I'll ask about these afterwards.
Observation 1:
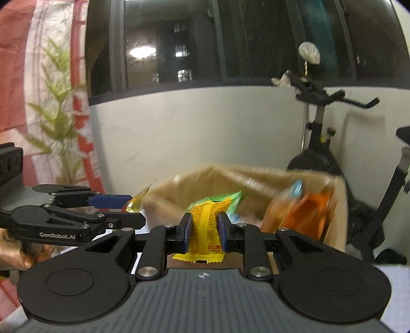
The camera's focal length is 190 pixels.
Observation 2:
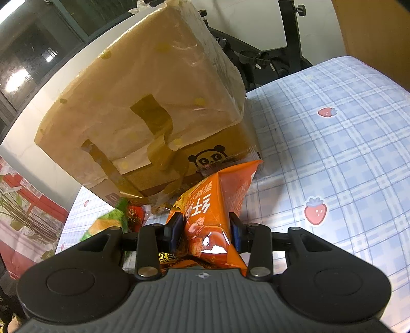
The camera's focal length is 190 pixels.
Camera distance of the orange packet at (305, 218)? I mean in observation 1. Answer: 22.4cm
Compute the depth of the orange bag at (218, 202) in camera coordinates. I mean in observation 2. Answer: 11.9cm
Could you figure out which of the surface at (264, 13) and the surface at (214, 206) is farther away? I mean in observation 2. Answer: The surface at (264, 13)
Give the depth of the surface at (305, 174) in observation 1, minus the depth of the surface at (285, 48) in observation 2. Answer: -40.9cm
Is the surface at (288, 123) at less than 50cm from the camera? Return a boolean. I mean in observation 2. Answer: True
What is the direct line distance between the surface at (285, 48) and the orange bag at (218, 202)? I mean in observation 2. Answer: 94.7cm
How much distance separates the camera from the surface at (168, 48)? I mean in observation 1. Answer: 123.3cm
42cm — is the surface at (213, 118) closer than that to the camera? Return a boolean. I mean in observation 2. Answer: True
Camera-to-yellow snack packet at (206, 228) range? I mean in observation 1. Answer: 13.6cm
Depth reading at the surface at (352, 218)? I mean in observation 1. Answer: 62.5cm
